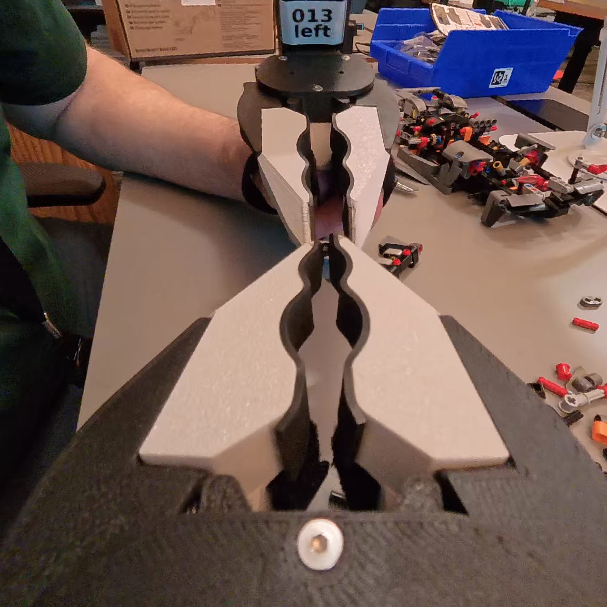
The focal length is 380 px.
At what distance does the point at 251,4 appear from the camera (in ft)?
2.27

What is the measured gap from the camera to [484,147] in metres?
0.39

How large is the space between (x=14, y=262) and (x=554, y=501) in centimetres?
25.6

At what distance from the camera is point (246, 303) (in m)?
0.10

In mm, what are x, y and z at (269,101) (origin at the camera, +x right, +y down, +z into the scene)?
(-19, -120, 217)

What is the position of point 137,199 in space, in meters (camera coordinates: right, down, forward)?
(-0.152, -0.100, 0.359)

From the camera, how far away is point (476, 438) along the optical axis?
0.07 metres

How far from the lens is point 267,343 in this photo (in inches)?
3.44

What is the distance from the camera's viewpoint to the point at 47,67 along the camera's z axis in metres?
0.32

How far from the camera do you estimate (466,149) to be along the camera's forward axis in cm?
35.7

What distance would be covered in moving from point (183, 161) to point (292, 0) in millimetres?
179

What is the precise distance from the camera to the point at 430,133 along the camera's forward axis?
434 millimetres

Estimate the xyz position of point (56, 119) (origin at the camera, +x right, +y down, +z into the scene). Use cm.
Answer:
(-22.8, -17.5, 36.0)

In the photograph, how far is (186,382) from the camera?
0.08 m
